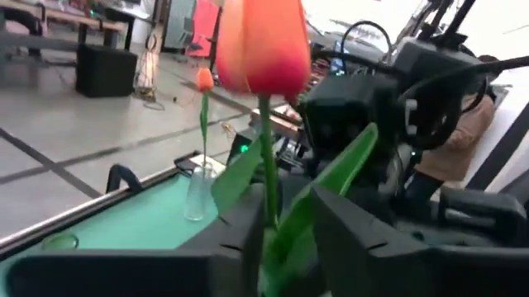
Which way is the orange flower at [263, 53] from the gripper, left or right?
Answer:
left
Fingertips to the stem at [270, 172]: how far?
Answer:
14 mm
